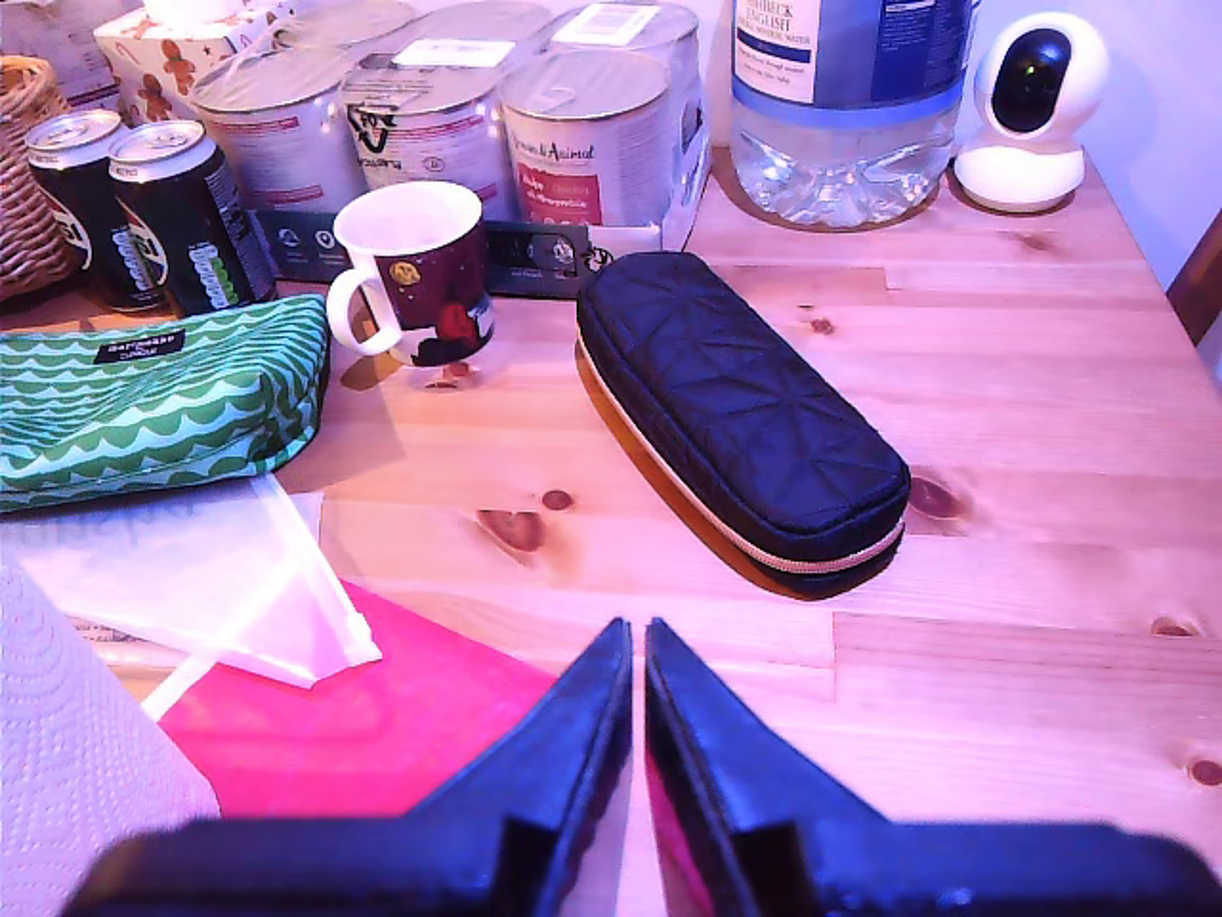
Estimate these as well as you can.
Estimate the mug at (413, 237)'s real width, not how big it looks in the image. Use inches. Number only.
3
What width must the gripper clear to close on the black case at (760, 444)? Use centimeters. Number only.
9
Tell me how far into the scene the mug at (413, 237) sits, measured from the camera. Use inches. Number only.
19
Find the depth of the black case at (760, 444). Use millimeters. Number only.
378
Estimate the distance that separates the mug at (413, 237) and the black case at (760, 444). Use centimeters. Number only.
23
